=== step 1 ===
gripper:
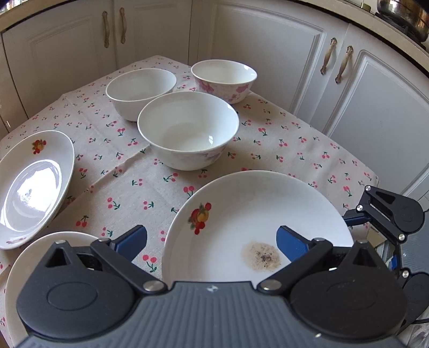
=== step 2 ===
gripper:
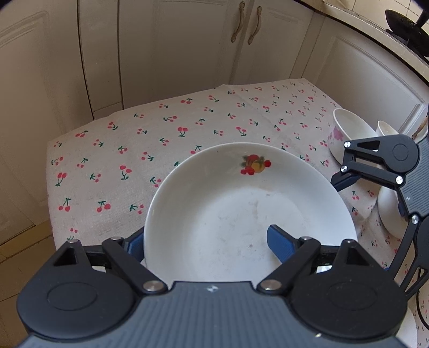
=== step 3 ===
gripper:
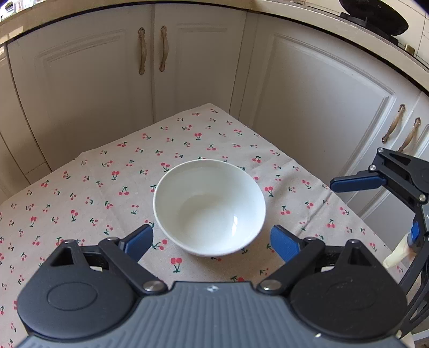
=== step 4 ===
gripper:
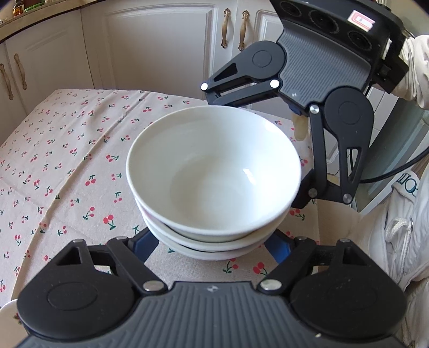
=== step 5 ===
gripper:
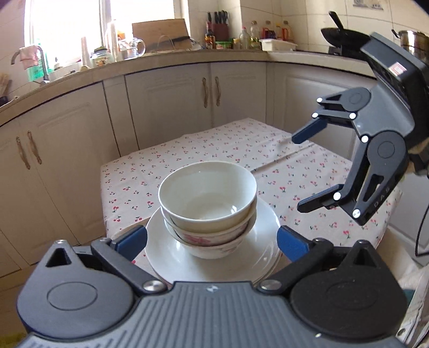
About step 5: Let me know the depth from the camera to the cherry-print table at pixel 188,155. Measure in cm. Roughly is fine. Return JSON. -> {"answer_cm": 52}
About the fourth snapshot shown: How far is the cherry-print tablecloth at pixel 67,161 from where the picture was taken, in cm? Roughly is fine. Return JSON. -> {"answer_cm": 22}
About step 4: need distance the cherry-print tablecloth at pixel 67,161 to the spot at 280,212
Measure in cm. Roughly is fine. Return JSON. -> {"answer_cm": 27}
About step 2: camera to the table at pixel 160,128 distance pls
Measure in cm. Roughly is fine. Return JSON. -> {"answer_cm": 23}
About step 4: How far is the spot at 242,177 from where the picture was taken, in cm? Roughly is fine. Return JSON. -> {"answer_cm": 16}
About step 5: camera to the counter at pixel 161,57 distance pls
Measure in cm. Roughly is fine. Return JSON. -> {"answer_cm": 62}
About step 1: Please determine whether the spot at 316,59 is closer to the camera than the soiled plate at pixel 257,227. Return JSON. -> {"answer": false}
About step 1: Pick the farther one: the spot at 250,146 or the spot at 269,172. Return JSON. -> {"answer": "spot at 250,146"}
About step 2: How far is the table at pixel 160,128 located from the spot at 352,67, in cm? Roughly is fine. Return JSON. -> {"answer_cm": 78}
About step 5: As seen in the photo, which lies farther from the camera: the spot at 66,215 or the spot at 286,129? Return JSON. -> {"answer": "spot at 286,129"}
